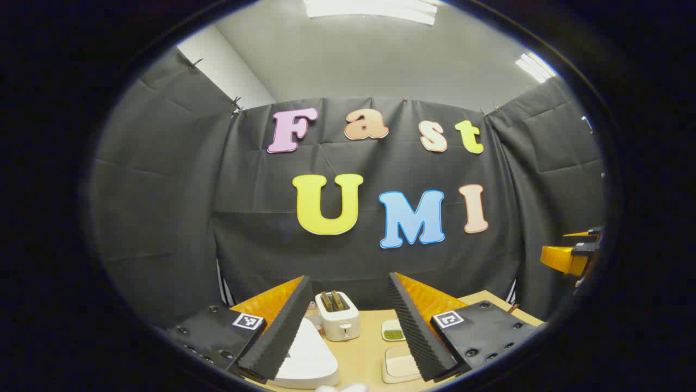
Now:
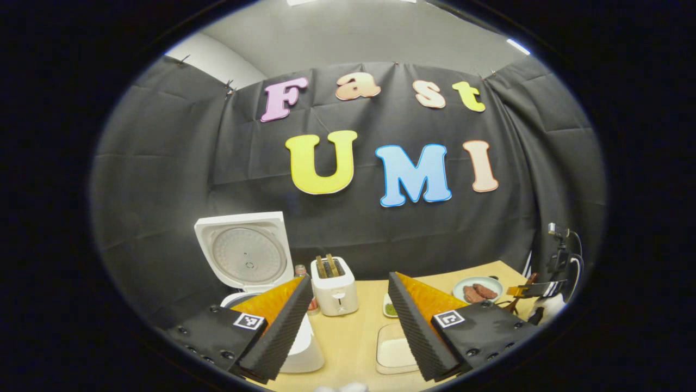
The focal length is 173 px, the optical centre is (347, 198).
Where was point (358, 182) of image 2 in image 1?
[361, 224]
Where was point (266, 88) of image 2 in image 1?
[275, 114]
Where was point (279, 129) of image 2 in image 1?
[286, 162]
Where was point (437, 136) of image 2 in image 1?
[436, 180]
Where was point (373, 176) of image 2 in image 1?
[375, 220]
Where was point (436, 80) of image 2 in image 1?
[440, 120]
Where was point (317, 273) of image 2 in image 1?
[324, 306]
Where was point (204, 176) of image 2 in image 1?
[206, 201]
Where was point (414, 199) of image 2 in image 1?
[411, 241]
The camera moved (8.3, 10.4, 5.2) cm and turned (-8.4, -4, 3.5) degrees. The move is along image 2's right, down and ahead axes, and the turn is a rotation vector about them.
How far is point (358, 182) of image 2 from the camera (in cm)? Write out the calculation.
Match in image 1: (361, 224)
Lens distortion: small
With the camera's turn undone = (361, 224) rotated by (8.4, 4, -3.5) degrees = (374, 197)
Disparity in x = 374 - 358 = 16 px
Pixels from centre = 374 - 347 = 27 px
Depth = (focal length × move right - pixels from centre × move ahead) / disparity = (173 × 8.3 - 27 × 5.2) / 16 = (1435.9 - 140.4) / 16 = 1295.5 / 16 = 81.0 cm
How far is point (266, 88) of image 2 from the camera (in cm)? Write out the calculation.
Match in image 1: (275, 114)
Lens distortion: too large to triangulate
Depth ≈ 86.1 cm
